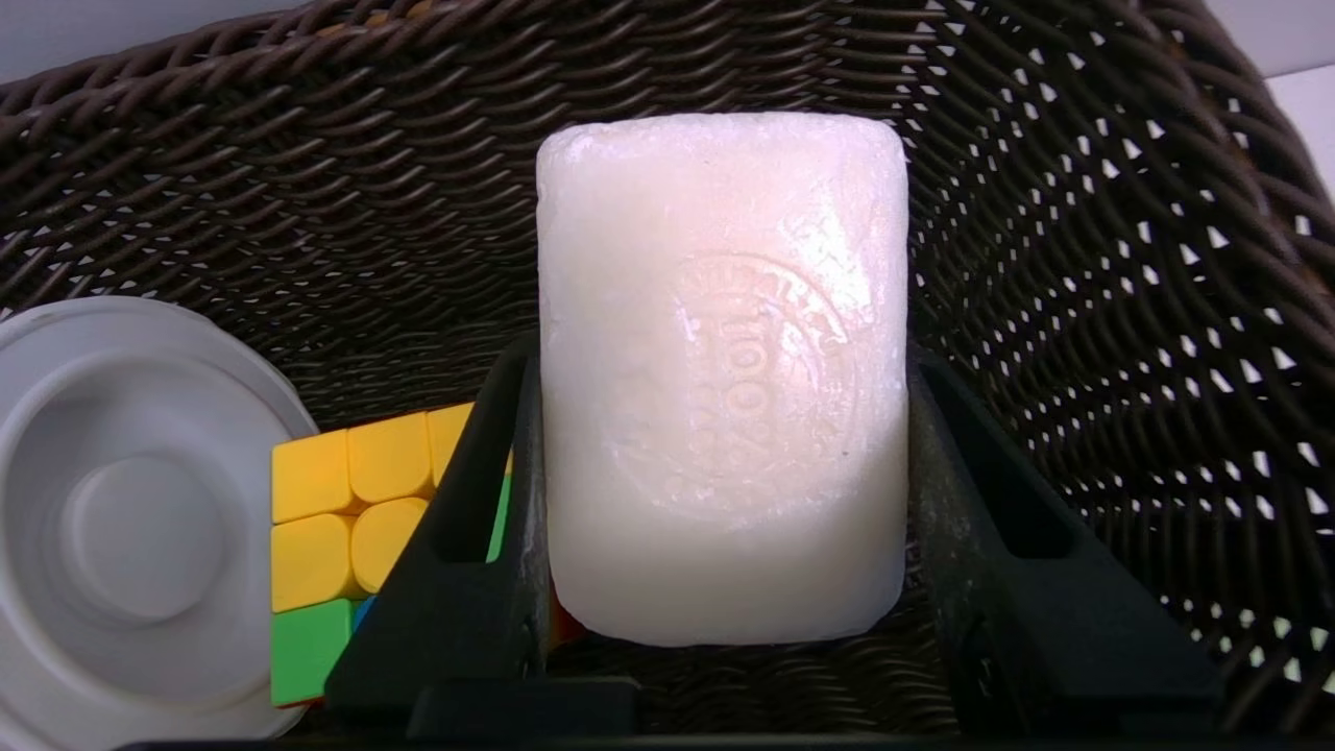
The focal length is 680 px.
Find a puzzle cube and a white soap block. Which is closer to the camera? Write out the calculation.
Puzzle cube: pixel (343, 521), depth ≈ 14.4 cm
White soap block: pixel (719, 377), depth ≈ 10.9 cm
Compare the depths: 10.9 < 14.4
Answer: white soap block
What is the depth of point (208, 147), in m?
0.158
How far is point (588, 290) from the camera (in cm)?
11.1
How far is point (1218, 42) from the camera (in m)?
0.121
